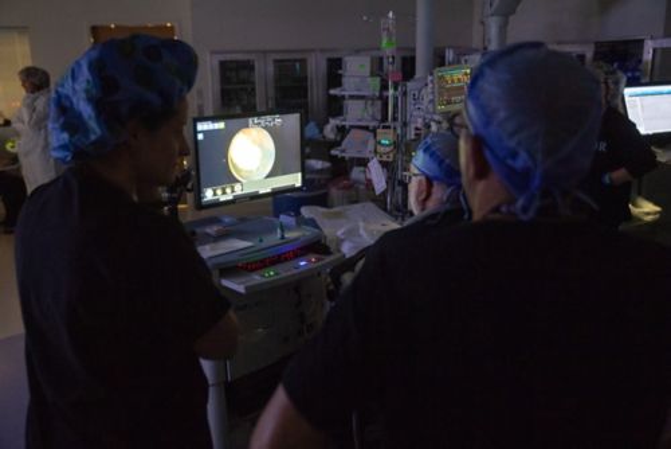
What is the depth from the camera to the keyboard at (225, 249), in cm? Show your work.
Edge pixels: (200, 255), (250, 241)
Actual size across the line of sight ~ 18.4 cm
Size in the image = sqrt((250 - 200)**2 + (255 - 241)**2) = 52 px
Focal length ~ 630 px
Distance = focal length * actual size / size in the image = 630 * 18.4 / 52 = 222.9 cm
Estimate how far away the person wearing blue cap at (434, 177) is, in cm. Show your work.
Edge pixels: (437, 131), (437, 221)
Actual size across the line of sight ~ 26.8 cm
Size in the image = 221 - 131 = 90 px
Distance = focal length * actual size / size in the image = 630 * 26.8 / 90 = 187.6 cm
